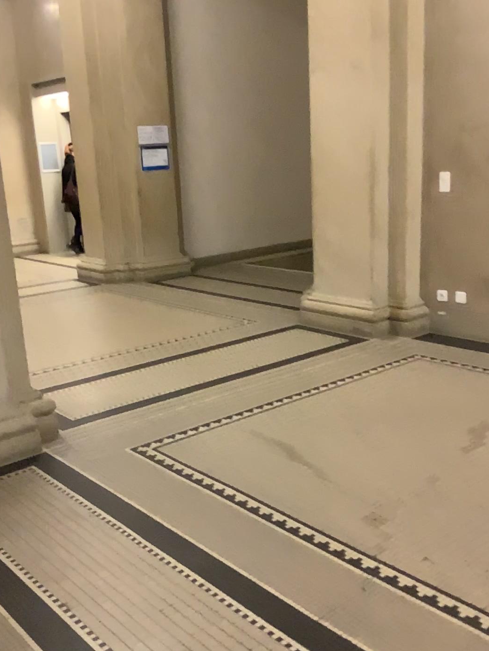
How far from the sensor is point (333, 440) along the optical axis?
3.76 metres

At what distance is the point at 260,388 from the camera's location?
4574 mm

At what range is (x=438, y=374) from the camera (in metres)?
4.68

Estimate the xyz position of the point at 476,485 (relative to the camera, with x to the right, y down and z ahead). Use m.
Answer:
(1.01, 0.70, 3.23)

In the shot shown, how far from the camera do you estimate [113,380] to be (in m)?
4.80

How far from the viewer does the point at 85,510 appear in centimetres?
317

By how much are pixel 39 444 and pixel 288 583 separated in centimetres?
180

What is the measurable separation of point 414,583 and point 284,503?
0.74 meters

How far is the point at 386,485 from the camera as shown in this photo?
129 inches

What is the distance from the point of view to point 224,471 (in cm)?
345

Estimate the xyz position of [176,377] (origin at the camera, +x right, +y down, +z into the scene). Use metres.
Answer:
(-0.45, 0.34, 4.80)

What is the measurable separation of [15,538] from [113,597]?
2.09ft

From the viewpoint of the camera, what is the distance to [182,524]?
2997 mm

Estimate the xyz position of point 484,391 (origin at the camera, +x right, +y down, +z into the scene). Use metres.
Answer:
(1.41, 0.39, 4.38)

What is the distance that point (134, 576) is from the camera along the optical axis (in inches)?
103
